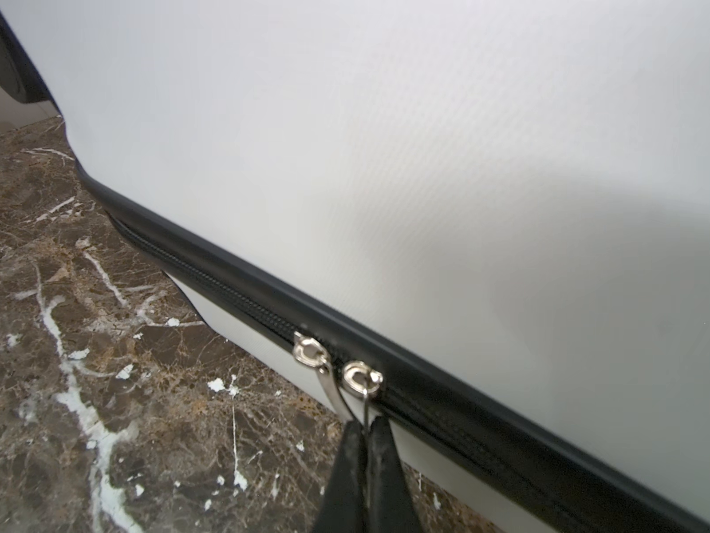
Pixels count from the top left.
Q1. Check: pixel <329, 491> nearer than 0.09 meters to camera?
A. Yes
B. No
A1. A

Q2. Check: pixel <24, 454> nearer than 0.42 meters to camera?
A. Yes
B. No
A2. A

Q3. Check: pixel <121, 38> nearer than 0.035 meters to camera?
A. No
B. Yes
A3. A

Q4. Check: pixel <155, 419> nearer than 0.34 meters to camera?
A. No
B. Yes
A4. B

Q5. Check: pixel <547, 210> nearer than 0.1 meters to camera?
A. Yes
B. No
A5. A

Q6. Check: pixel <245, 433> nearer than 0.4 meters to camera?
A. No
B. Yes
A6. B

